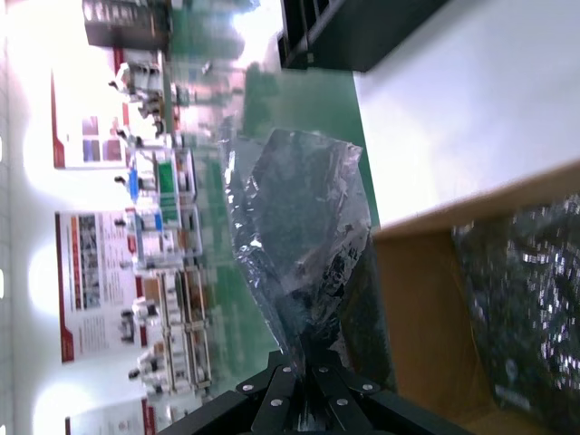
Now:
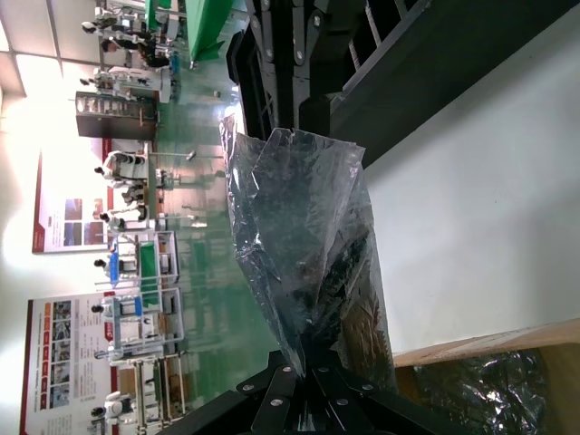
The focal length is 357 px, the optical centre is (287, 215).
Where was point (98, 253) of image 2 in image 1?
[117, 170]
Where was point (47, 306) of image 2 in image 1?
[73, 220]
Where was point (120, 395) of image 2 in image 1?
[146, 301]
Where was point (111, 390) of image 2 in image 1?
[137, 296]
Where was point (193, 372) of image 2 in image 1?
[211, 283]
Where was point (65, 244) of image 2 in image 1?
[85, 160]
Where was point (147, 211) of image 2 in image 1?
[163, 126]
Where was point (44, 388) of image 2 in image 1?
[78, 292]
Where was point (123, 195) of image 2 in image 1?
[139, 109]
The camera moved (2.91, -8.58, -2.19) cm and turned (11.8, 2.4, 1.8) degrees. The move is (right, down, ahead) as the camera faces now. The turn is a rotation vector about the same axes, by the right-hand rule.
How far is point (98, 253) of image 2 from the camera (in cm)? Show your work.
In image 1: (117, 170)
Lens distortion: small
With the camera's turn undone = (117, 170) rotated by (-11.8, -2.4, -1.8) degrees = (99, 249)
Disparity in y = 249 - 253 = -4 px, too small to triangulate
Depth ~ 662.9 cm
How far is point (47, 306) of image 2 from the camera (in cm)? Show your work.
In image 1: (73, 220)
Lens distortion: small
With the camera's turn undone = (73, 220) rotated by (-11.8, -2.4, -1.8) degrees = (47, 303)
Disparity in y = 303 - 306 = -3 px, too small to triangulate
Depth ~ 608.1 cm
